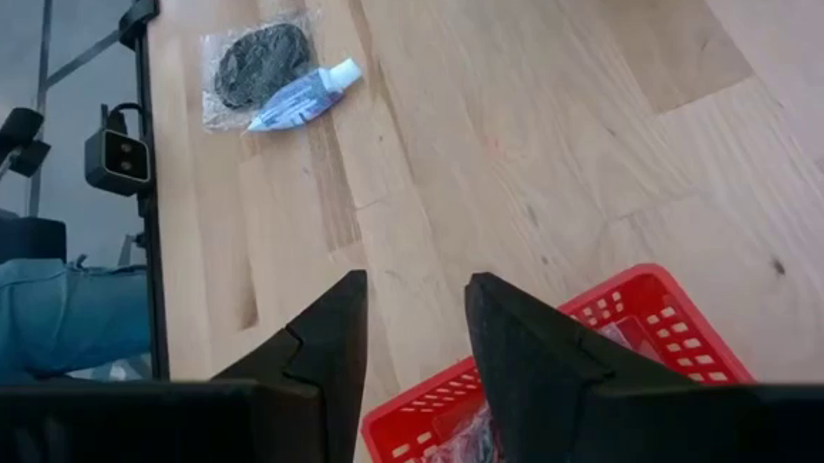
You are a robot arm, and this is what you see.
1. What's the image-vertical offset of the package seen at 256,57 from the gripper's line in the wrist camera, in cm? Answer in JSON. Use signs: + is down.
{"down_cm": -3.9}
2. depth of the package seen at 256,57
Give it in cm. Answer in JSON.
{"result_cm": 38.9}
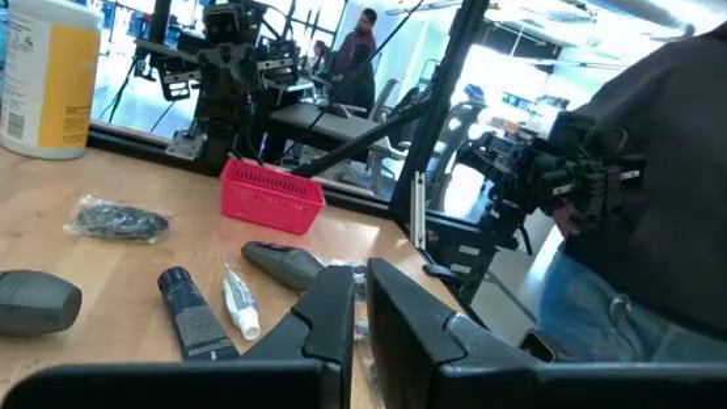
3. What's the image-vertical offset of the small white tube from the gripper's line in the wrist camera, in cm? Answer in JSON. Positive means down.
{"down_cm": 16.5}
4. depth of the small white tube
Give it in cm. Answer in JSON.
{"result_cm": 38.9}
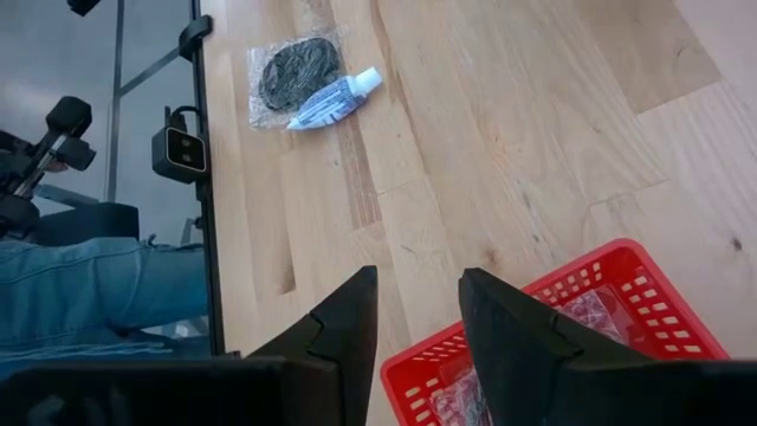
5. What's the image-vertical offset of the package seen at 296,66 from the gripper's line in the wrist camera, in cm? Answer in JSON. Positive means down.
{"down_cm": -6.1}
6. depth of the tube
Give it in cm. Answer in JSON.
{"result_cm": 33.0}
